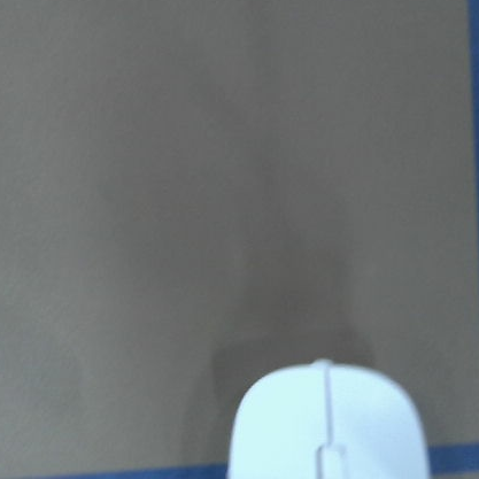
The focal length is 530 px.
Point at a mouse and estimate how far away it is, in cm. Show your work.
Location: (319, 420)
Edge pixels: (234, 419), (419, 419)
Size in pixels = 419 − 234 = 185 px
True size ≈ 5.0 cm
Distance = focal length × true size ÷ size in pixels = 530 × 5.0 ÷ 185 = 14.3 cm
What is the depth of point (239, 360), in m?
0.173
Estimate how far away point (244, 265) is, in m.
0.169
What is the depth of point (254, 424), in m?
0.142
